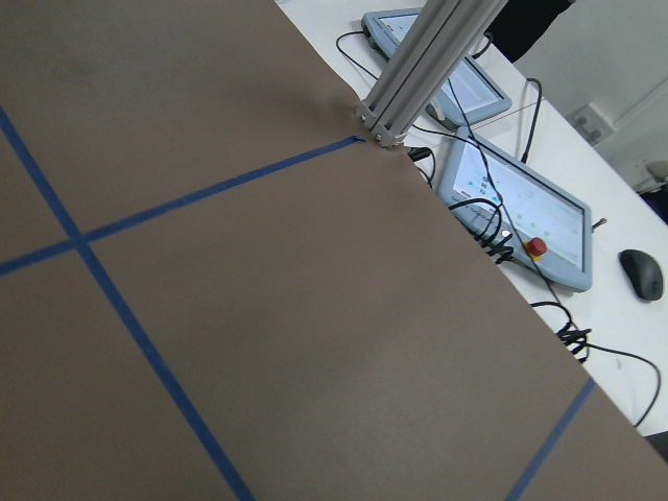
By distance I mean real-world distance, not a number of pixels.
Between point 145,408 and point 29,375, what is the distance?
0.081 m

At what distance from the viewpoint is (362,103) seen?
2.017 feet

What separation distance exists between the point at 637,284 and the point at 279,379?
0.763 meters

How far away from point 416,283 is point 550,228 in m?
0.412

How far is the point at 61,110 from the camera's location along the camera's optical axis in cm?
45.0

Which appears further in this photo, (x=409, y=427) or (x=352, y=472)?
(x=409, y=427)

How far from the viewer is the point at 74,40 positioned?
49.9 centimetres

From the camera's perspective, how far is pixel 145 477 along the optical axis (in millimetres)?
330

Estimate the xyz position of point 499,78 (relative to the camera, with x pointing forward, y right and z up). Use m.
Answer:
(1.096, 0.373, 0.386)

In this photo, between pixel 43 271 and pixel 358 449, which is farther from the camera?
pixel 358 449

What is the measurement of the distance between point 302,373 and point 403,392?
10.1cm

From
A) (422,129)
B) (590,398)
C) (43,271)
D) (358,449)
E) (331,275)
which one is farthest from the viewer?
(422,129)

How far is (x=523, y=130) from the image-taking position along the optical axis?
1019mm

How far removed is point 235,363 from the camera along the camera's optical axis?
0.397 metres

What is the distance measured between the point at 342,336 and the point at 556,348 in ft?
0.921

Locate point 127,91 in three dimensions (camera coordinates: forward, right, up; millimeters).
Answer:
(495, -213, 162)

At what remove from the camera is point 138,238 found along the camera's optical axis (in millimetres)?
417

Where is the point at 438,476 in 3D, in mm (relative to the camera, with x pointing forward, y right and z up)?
(422, 91, -199)

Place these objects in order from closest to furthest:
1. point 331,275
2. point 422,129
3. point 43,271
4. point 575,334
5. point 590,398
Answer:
1. point 43,271
2. point 331,275
3. point 590,398
4. point 575,334
5. point 422,129

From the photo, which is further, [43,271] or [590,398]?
[590,398]

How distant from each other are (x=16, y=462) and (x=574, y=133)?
1.187 meters

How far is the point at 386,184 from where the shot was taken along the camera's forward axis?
23.17 inches

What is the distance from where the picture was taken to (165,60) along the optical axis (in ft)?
1.770
